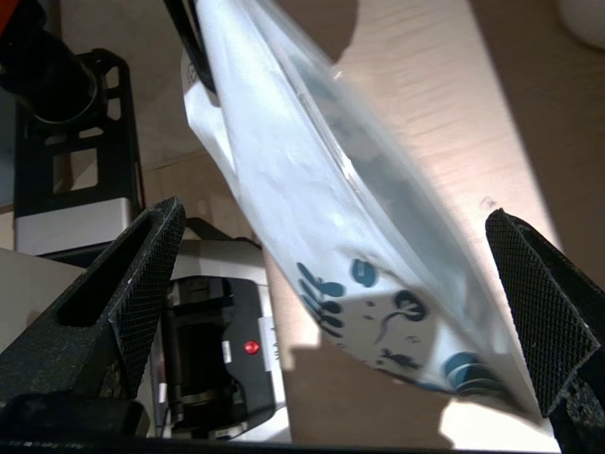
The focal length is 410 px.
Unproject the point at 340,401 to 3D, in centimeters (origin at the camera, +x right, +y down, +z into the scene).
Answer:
(2.5, 11.5, 26.8)

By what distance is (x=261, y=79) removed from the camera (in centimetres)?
13.7

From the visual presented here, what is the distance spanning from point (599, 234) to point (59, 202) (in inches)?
21.19

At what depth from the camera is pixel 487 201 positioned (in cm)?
29.1

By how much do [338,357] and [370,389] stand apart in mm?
29

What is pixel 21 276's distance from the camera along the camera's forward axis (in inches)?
10.75

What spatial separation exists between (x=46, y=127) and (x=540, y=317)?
1.902 feet

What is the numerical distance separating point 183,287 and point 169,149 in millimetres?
526

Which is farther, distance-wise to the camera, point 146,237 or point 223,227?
point 223,227

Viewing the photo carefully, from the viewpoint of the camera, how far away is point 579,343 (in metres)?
0.08

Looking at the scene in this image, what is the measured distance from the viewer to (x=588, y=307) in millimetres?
78

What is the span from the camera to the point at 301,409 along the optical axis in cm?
27.4

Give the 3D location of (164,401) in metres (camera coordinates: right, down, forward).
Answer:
(-0.152, 0.192, 0.445)

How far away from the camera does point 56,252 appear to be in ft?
1.52

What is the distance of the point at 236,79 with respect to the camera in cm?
14.2

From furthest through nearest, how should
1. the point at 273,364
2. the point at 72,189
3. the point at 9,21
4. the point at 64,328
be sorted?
the point at 273,364, the point at 72,189, the point at 9,21, the point at 64,328

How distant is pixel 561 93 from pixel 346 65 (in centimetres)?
16.7

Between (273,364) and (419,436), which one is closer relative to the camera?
(419,436)

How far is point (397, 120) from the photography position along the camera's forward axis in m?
0.32

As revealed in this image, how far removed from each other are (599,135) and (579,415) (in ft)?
0.96

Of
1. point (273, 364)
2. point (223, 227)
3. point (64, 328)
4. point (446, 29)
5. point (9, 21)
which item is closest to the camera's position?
point (64, 328)

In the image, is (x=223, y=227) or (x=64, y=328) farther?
(x=223, y=227)

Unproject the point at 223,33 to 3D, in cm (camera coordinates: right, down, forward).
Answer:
(-2.7, -6.7, 14.1)
